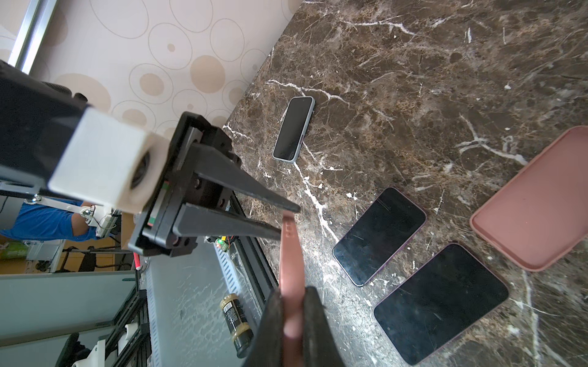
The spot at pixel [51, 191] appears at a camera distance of 2.7 inches.
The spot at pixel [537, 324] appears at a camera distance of 8.4 inches.
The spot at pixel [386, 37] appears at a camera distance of 16.0 inches.
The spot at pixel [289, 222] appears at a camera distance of 5.3 inches.
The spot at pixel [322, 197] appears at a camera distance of 15.8 inches.
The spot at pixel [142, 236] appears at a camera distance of 5.6 inches.
